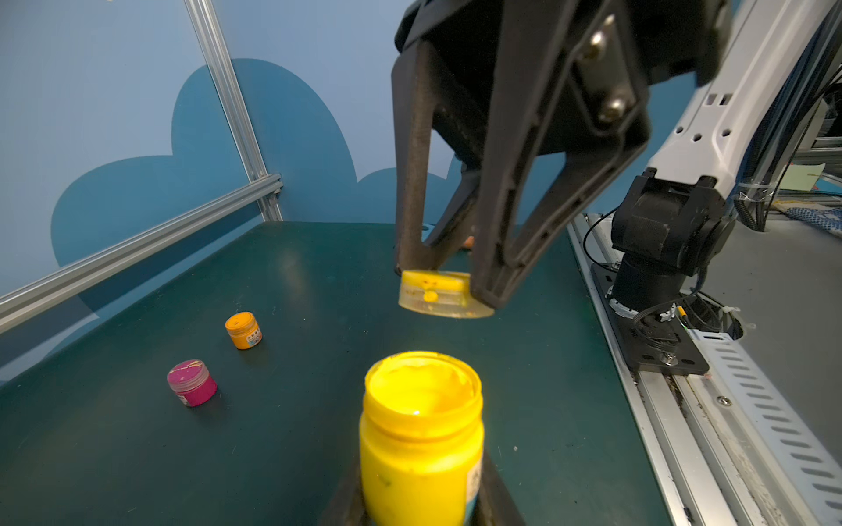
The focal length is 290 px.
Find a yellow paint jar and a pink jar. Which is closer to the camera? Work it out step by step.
Yellow paint jar: at (422, 431), depth ≈ 6.0 cm
Pink jar: at (191, 382), depth ≈ 29.0 cm
Depths: 6.0 < 29.0
Answer: yellow paint jar
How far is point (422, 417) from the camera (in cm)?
6.0
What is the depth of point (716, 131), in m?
0.263
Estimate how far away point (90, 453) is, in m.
0.271
